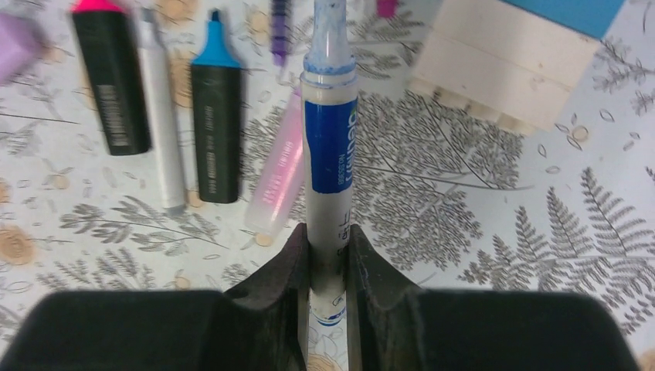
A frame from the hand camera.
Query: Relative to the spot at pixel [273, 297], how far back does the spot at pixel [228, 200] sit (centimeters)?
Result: ~11.8 centimeters
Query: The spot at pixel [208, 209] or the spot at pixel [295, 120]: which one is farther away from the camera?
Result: The spot at pixel [208, 209]
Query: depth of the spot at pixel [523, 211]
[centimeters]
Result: ~18.3 centimeters
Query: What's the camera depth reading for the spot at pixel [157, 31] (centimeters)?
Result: ~17.8 centimeters
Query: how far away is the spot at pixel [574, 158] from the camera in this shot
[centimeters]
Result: ~17.3 centimeters
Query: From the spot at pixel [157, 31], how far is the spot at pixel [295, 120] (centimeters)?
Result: ~9.2 centimeters
